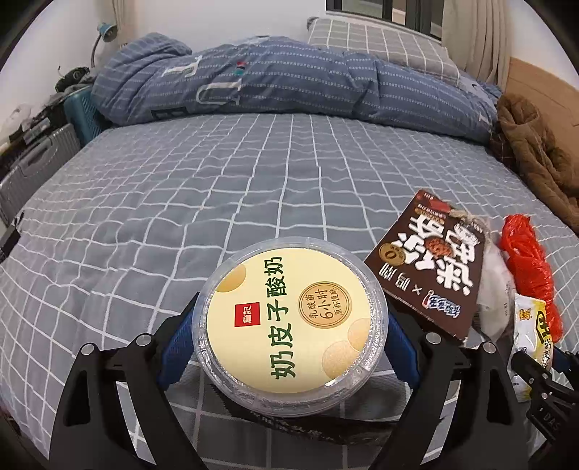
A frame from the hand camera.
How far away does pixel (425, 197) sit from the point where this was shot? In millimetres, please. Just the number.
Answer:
196
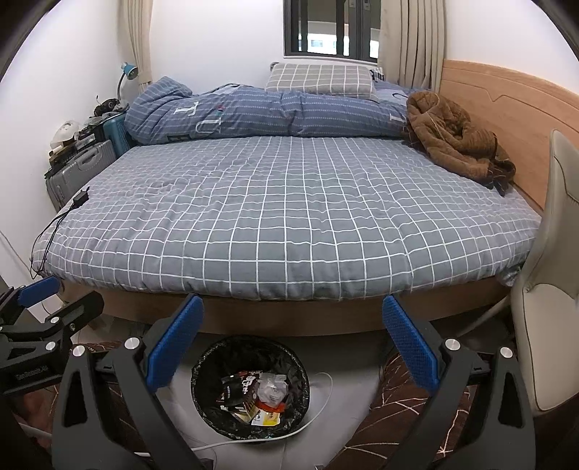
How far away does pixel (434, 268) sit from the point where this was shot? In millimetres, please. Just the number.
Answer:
370
